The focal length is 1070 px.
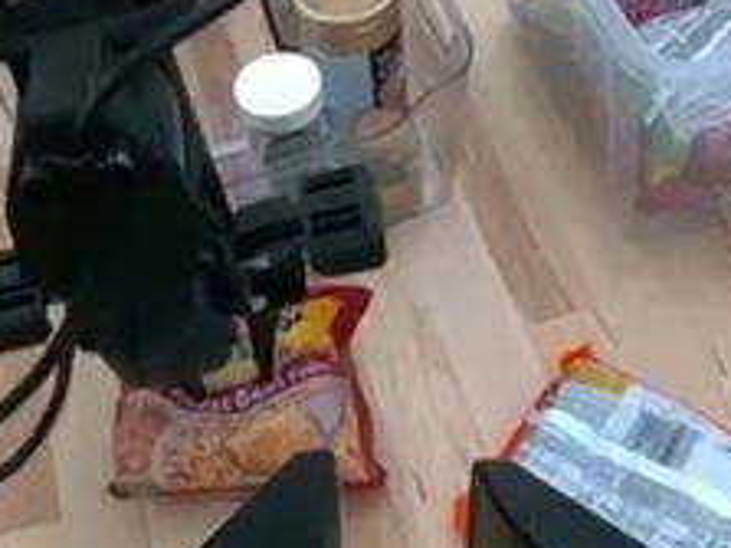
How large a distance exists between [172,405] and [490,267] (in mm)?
200

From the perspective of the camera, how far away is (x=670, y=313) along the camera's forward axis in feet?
1.913

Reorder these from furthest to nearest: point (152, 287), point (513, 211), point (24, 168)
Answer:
point (513, 211)
point (152, 287)
point (24, 168)

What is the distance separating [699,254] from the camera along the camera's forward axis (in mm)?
603

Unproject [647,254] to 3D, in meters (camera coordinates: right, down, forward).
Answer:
(0.157, -0.010, 0.606)

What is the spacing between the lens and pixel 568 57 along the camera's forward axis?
659mm

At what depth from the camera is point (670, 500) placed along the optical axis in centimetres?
49.1

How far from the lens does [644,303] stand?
587 mm

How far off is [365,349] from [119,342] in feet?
0.689

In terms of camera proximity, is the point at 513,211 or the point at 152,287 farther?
the point at 513,211

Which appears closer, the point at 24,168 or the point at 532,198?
the point at 24,168

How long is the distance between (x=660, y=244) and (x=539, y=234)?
67 mm

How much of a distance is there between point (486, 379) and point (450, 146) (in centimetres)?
13.4

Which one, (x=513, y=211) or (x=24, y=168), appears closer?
(x=24, y=168)

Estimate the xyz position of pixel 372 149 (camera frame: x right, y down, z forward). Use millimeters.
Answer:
(3, -67, 585)

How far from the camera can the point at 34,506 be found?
0.547m

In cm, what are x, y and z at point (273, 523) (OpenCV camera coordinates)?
(-0.8, 2.0, 8.6)

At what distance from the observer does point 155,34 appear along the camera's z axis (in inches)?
14.11

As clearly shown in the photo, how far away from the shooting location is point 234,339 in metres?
0.420

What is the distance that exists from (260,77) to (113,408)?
0.196 meters

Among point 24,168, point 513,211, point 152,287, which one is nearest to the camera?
point 24,168

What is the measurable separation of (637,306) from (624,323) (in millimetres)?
13

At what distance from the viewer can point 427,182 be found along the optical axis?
0.623 m
